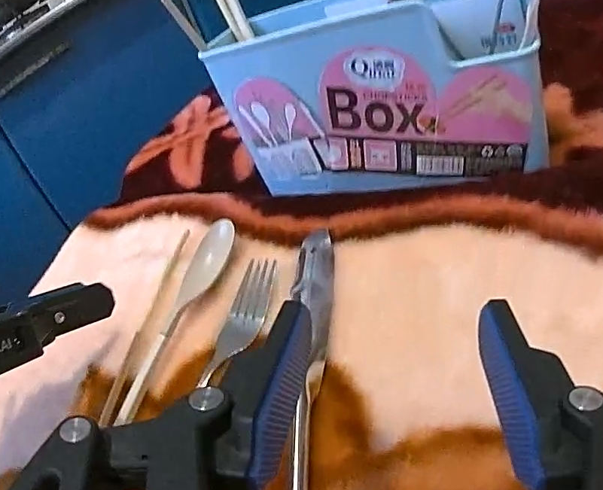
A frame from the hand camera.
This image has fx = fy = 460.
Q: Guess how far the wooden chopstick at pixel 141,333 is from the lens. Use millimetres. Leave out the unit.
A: 263
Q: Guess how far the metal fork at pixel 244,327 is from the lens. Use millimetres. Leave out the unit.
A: 233
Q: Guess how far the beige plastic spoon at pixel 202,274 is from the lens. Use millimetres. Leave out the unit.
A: 263
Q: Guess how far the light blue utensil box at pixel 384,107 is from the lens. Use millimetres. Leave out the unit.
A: 230
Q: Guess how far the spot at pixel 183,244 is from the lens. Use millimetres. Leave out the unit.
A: 308
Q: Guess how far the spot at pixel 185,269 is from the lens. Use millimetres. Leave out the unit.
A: 287
